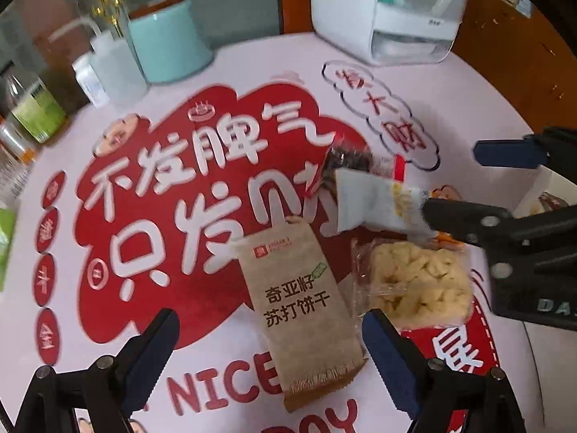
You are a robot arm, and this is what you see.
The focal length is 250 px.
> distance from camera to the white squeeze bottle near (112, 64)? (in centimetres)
Roughly 21.8 cm.
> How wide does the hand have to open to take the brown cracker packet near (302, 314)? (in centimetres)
Around 5.7 cm, I'd say.
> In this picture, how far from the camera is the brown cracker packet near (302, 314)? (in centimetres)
The depth is 15.3 cm.
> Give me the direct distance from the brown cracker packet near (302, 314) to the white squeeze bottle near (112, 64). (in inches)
14.7 in
